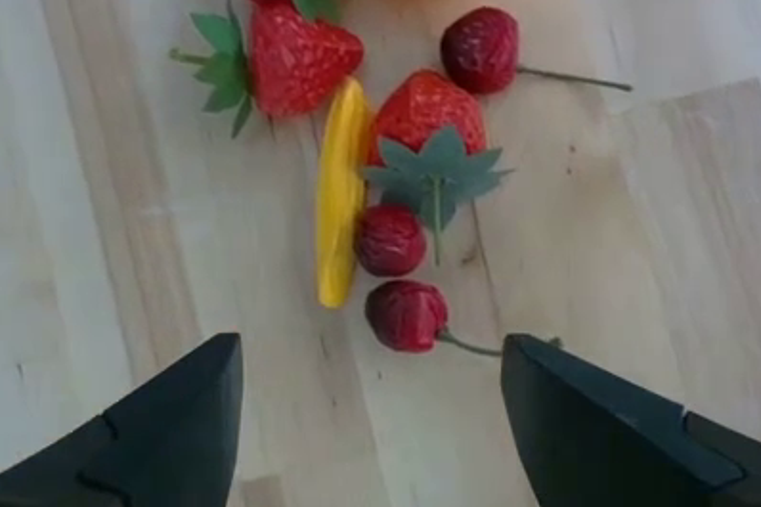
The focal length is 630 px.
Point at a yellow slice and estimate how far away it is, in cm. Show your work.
Position in the image: (347, 129)
Edges: (332, 307), (350, 78)
Size in pixels = √((350 - 332)² + (307 - 78)²) = 230 px
True size ≈ 6.6 cm
Depth = focal length × true size / size in pixels = 630 × 6.6 / 230 = 18.1 cm
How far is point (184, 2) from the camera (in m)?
0.198
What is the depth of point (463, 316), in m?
0.185
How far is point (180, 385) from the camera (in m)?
0.083
